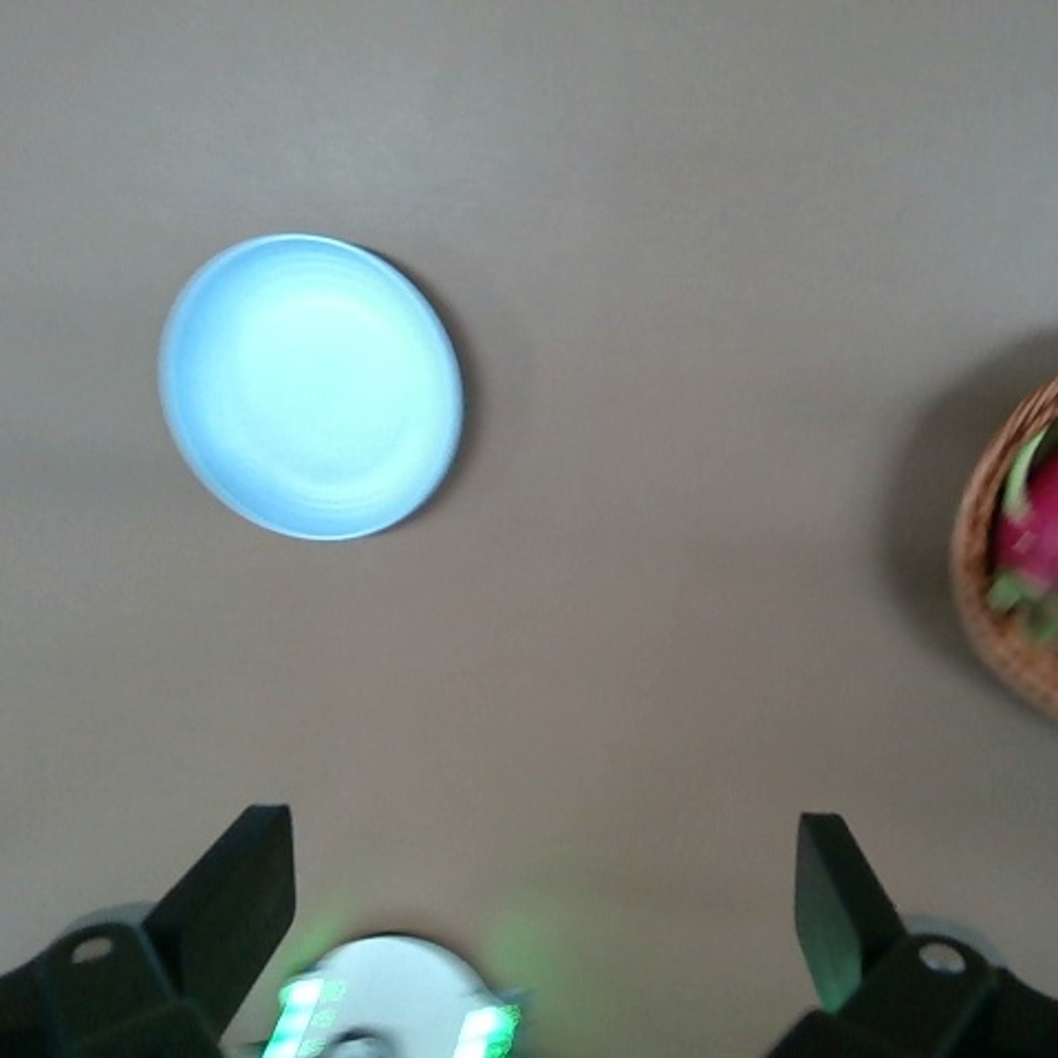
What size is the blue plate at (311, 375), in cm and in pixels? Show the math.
Physical size: about 19.8 cm
Edge pixels: (310, 236), (310, 538)
Size in pixels = 538 - 236 = 302 px
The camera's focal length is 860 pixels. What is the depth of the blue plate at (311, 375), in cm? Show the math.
Depth = focal length * physical size / size in pixels = 860 * 19.8 / 302 = 56.4 cm
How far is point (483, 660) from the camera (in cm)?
62.9
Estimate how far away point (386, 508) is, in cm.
58.1
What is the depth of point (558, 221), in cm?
53.2
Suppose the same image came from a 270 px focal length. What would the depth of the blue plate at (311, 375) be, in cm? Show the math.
Depth = focal length * physical size / size in pixels = 270 * 19.8 / 302 = 17.7 cm
